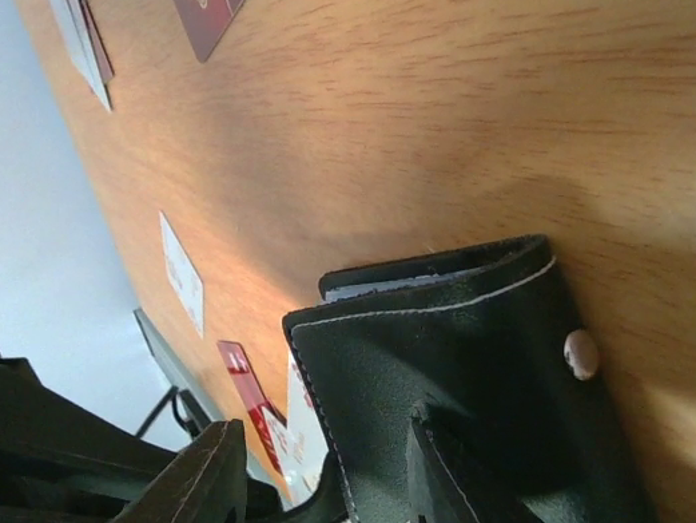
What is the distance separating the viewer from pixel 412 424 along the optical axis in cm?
9.2

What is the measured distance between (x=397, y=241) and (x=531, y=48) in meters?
0.049

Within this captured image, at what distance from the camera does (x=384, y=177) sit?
0.332ft

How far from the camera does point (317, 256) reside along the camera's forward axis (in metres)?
0.141

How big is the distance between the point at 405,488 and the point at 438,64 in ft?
0.261

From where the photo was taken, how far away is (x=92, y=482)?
11.6cm

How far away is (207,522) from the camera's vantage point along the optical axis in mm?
71

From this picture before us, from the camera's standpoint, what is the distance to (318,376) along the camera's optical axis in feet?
0.399

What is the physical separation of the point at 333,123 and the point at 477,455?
6.8cm

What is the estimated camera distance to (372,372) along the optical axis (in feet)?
0.335

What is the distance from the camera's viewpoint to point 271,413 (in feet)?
0.845

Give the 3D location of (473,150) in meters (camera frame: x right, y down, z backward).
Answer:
(0.019, -0.017, -0.079)

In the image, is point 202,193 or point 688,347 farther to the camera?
point 202,193

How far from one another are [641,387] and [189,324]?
33.9 centimetres

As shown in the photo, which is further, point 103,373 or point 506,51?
point 103,373

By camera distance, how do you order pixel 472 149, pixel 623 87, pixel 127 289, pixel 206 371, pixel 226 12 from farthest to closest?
pixel 127 289 → pixel 206 371 → pixel 226 12 → pixel 472 149 → pixel 623 87

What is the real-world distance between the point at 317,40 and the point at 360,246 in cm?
4.4

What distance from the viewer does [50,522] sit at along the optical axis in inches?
3.93

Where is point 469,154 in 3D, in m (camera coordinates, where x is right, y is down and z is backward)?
(0.018, -0.016, -0.080)

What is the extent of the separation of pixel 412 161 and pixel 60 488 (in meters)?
0.116

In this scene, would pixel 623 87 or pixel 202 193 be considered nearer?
pixel 623 87

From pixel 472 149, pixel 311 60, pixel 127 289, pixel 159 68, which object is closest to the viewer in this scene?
pixel 472 149

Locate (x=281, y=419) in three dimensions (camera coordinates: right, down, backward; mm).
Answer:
(-32, 75, -250)
